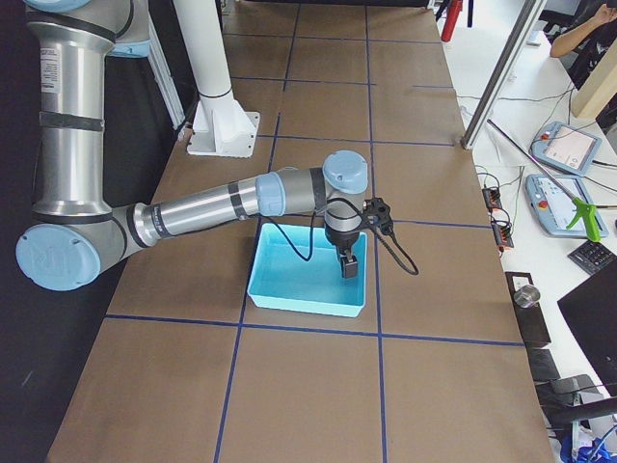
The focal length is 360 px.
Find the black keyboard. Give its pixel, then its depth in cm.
(592, 256), 126.2 cm
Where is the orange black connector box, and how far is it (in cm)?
(492, 196), 138.3 cm
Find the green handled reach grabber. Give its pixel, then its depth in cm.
(588, 210), 123.3 cm
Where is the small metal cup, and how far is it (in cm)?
(527, 295), 108.9 cm
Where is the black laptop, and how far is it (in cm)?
(590, 309), 89.6 cm
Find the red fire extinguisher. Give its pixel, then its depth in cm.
(453, 13), 199.4 cm
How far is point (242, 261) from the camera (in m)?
1.143
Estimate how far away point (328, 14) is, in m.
2.087
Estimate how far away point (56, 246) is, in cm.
55.6
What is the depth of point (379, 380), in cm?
93.8
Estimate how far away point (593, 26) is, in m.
1.808
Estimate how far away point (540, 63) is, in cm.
200.1
